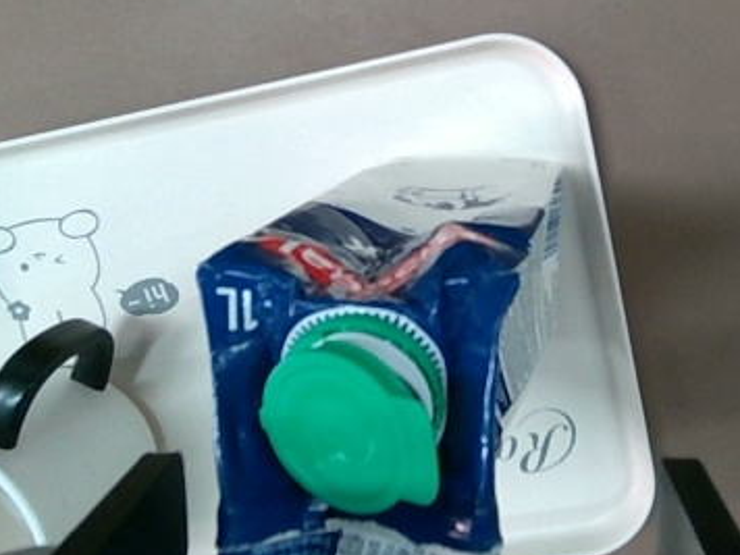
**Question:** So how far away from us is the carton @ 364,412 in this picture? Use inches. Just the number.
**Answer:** 5.2

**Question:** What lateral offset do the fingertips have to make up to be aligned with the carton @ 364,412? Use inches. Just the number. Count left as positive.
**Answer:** +0.4

